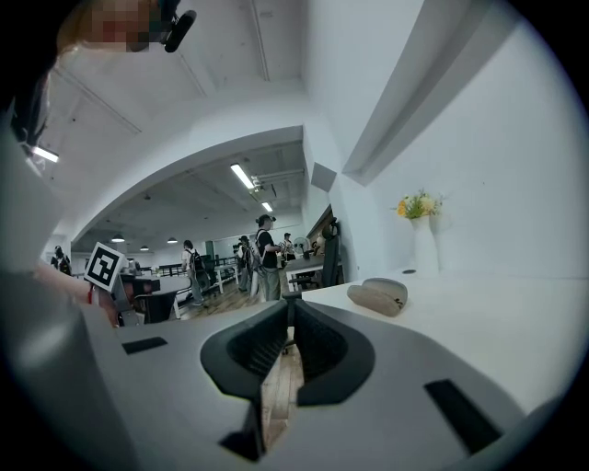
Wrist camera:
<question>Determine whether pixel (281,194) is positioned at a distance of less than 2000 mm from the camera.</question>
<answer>no</answer>
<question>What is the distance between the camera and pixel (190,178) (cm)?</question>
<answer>301 cm</answer>
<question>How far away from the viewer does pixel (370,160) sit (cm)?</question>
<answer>83 cm</answer>
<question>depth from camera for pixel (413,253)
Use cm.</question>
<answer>59 cm</answer>
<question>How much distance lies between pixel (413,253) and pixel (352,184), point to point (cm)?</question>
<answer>66 cm</answer>
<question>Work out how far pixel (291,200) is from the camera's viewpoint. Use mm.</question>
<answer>4722 mm</answer>
